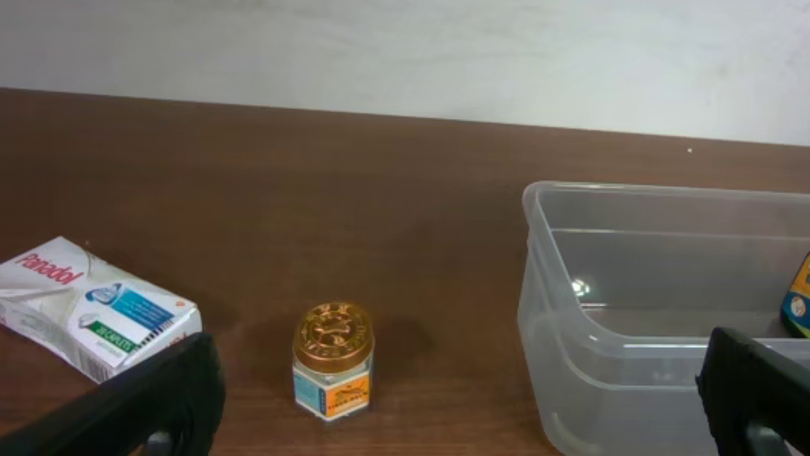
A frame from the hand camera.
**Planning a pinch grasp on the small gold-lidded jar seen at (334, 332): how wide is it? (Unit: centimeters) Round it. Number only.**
4

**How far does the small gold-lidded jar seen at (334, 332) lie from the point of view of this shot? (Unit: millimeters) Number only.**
246

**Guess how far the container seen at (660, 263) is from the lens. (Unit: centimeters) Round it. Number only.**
35

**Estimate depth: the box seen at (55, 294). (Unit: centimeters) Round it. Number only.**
27

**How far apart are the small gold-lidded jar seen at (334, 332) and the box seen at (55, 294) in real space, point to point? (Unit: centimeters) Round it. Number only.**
16

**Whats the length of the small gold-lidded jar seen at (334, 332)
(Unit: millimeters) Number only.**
60

